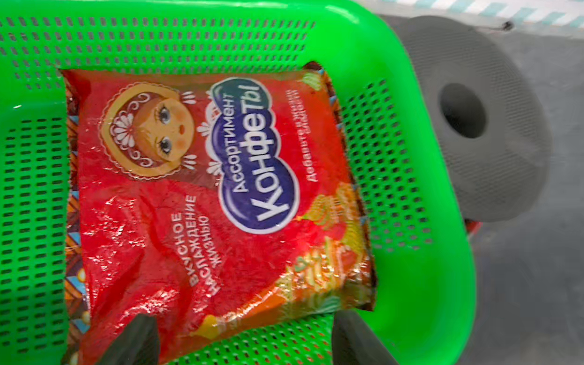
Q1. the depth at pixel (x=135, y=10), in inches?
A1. 7.9

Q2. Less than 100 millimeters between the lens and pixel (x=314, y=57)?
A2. No

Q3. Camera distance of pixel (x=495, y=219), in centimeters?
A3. 30.9

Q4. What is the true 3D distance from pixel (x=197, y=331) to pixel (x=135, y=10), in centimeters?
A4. 21.4

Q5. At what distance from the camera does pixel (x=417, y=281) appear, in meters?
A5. 0.264

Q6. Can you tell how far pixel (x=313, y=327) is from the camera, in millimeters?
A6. 258

